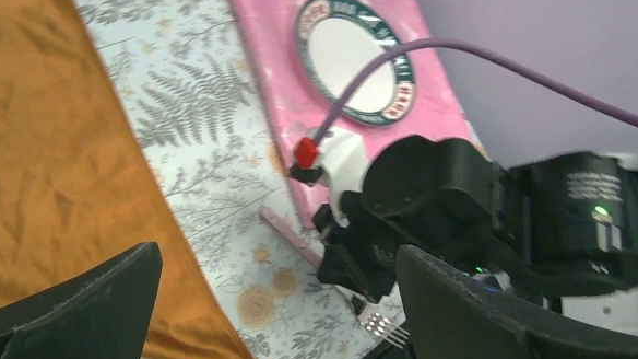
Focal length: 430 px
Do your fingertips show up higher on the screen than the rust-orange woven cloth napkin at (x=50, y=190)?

No.

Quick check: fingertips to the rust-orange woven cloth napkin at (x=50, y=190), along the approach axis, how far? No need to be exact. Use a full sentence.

Ignoring sideways offset, the rust-orange woven cloth napkin at (x=50, y=190) is ahead of the fingertips along the gripper's axis by 0.16 metres.

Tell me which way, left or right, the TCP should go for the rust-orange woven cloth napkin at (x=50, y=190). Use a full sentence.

From the hand's current position, the rust-orange woven cloth napkin at (x=50, y=190) is to the left.

